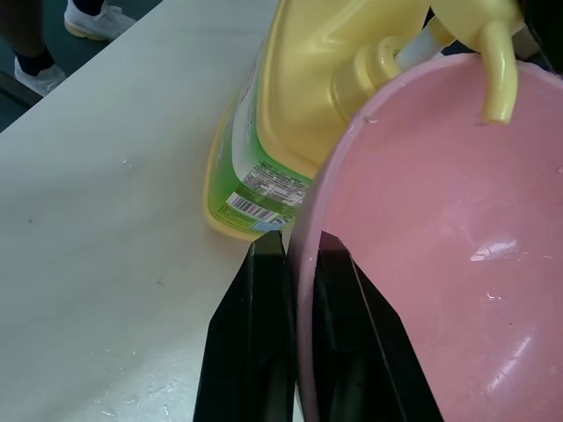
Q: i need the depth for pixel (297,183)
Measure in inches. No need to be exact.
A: The depth of pixel (297,183) is 7 inches.
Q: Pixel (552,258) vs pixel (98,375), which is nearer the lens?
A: Depth-wise, of pixel (552,258) and pixel (98,375), the nearer is pixel (552,258).
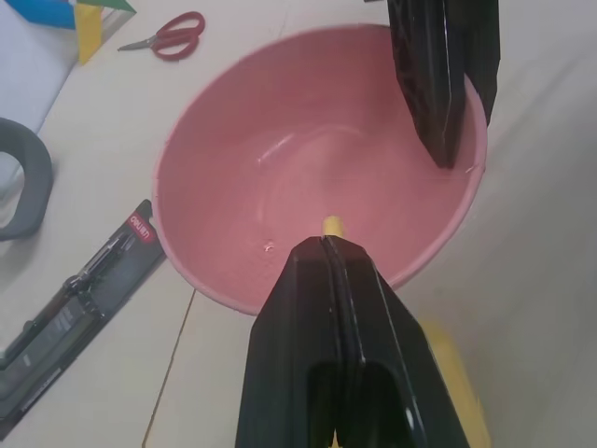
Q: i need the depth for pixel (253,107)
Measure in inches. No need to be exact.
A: The depth of pixel (253,107) is 7 inches.
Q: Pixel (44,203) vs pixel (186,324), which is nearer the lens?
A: Depth-wise, of pixel (44,203) and pixel (186,324), the nearer is pixel (186,324).
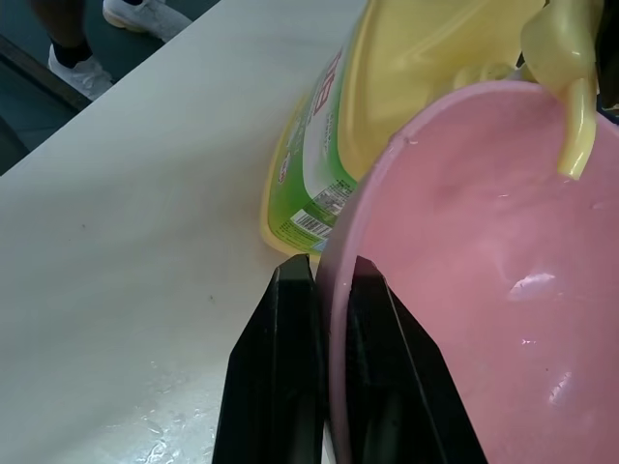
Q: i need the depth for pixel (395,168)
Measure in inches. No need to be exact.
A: The depth of pixel (395,168) is 3 inches.
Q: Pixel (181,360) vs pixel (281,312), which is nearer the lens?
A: Depth-wise, of pixel (181,360) and pixel (281,312), the nearer is pixel (281,312).
